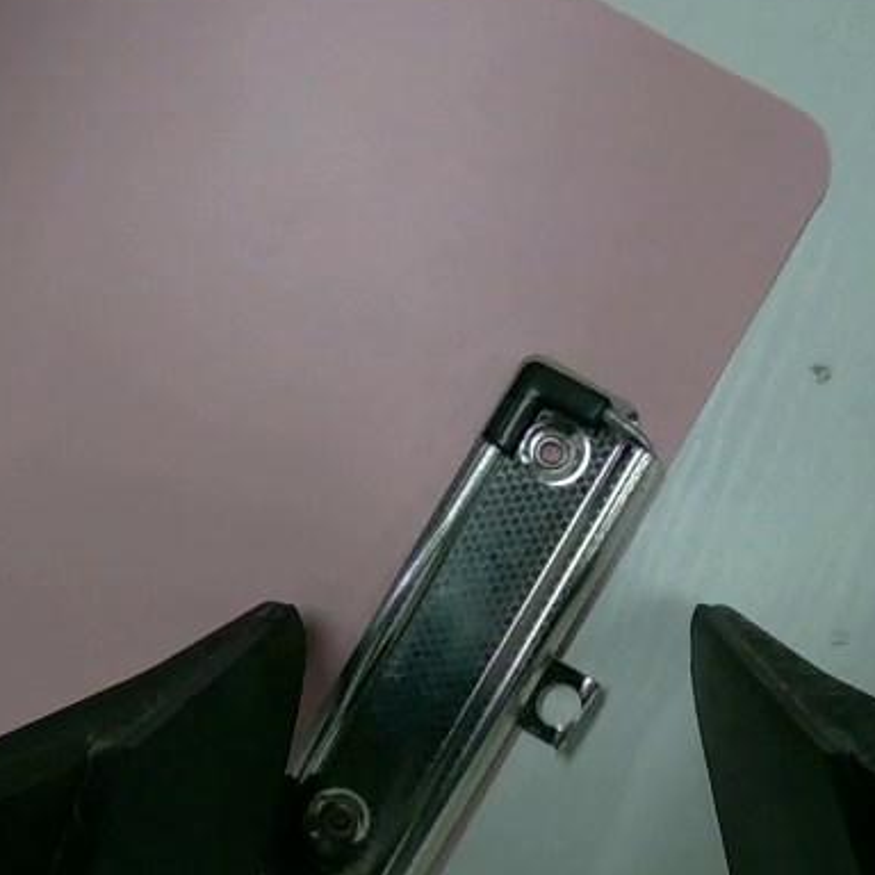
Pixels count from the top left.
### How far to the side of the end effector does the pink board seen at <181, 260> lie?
left 5.5 centimeters

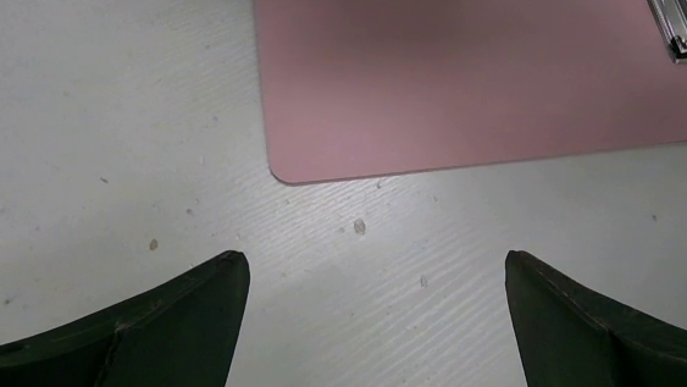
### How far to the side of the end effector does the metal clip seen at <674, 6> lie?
right 21.3 centimeters

